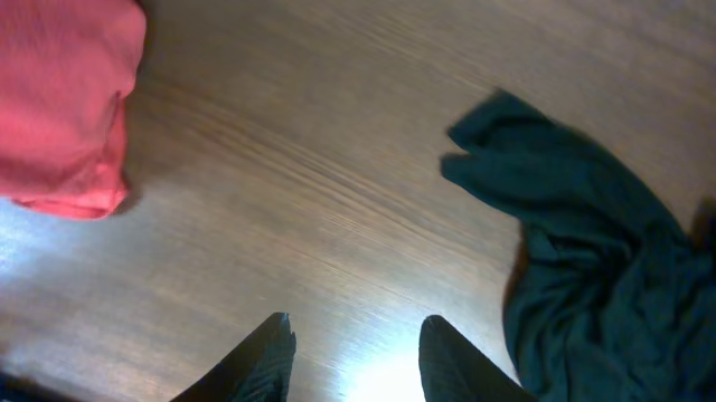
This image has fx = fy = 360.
> What's the approach distance from the fingertips to the fabric @ [610, 323]?
(A) 35 millimeters (B) 120 millimeters (C) 65 millimeters (D) 222 millimeters
(D) 222 millimeters
> Give the lateral move that would center the gripper on the cloth @ [71, 39].
(A) 235 millimeters right (B) 235 millimeters left
(B) 235 millimeters left
> Vertically, in the gripper's view, how far is the cloth @ [71, 39] from the jaws' center line?
(A) 69 millimeters up (B) 69 millimeters down
(A) 69 millimeters up
> Where does the fabric @ [610, 323] sit laterally compared with the fingertips?
(A) 268 millimeters right (B) 268 millimeters left
(A) 268 millimeters right
> Would the hand remain short of the cloth @ [71, 39] following a 200 millimeters forward move along its axis?
(A) Yes (B) No
(A) Yes
